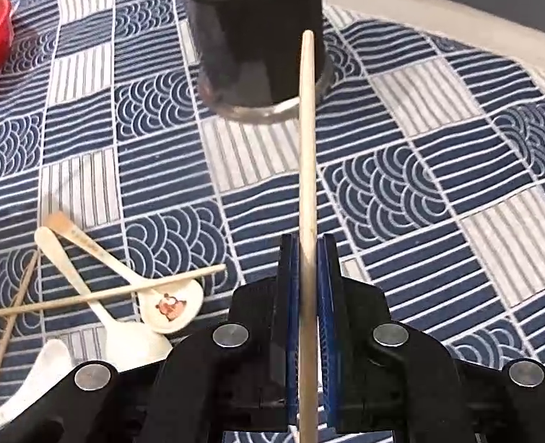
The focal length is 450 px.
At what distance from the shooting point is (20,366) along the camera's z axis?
263 millimetres

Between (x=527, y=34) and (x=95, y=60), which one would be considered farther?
(x=95, y=60)

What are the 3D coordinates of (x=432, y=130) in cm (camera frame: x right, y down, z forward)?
(12.3, -6.7, 32.2)

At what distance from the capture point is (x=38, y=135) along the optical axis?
366 mm

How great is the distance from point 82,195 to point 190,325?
0.142m

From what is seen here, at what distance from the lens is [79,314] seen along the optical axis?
28.0 cm

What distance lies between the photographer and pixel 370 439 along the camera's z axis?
22.5 centimetres

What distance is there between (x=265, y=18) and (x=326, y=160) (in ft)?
0.367

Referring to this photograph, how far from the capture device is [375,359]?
0.273ft

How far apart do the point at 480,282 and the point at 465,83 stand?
7.09 inches

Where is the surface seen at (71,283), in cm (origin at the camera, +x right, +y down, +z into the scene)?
(-14.1, 4.9, 28.9)

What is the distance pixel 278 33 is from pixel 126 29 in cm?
23.9

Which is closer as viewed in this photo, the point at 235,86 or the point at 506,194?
the point at 506,194

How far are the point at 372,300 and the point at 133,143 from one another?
29.5 centimetres

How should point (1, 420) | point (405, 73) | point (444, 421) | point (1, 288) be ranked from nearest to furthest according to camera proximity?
point (444, 421) < point (1, 420) < point (1, 288) < point (405, 73)

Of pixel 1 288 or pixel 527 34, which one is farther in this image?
pixel 527 34

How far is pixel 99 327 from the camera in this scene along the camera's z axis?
0.274m

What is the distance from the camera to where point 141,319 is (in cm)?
27.5

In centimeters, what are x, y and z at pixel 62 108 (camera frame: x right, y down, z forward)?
(-20.3, -10.0, 38.1)

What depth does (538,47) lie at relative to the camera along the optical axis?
35.5 cm

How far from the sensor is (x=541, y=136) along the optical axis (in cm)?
30.7

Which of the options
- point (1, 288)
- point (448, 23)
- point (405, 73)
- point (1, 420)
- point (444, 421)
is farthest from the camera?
point (448, 23)

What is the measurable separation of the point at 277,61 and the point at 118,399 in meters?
0.273
